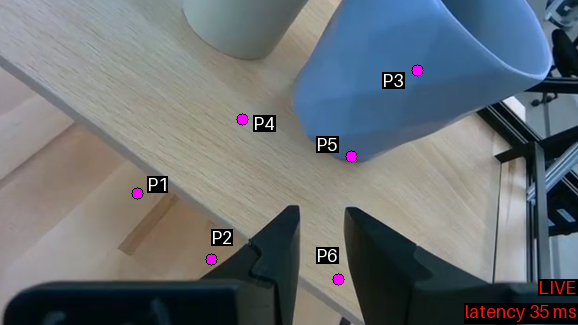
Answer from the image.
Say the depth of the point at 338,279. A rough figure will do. 151 mm
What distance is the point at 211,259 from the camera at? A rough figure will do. 268 mm
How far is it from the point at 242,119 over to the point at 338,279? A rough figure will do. 96 mm
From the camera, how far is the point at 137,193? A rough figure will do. 261 mm
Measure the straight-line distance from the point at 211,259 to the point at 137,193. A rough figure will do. 85 mm
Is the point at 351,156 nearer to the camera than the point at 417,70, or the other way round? The point at 417,70
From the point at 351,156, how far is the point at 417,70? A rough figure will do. 75 mm
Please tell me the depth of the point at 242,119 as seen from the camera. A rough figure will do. 162 mm
